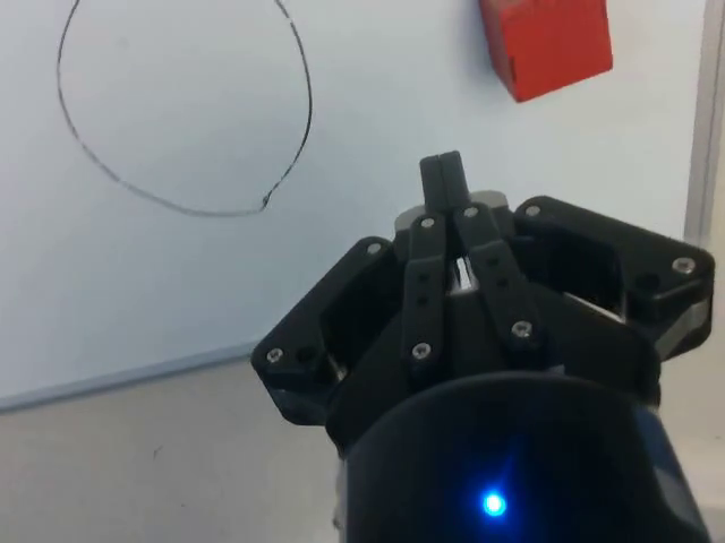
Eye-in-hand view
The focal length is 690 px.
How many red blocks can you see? I can see one red block.
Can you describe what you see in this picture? My black gripper, with a glowing blue light, is above a whiteboard that has a dark circle drawn on it and a red block near the top right.
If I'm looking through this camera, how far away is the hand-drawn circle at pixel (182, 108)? 38.2 cm.
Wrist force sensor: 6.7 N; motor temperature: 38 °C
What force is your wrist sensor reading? My wrist force sensor reads 6.7 N.
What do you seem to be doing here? I may be about to pick up the red block and place it in the drawn circle.
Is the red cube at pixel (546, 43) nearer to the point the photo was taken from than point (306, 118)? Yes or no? Yes.
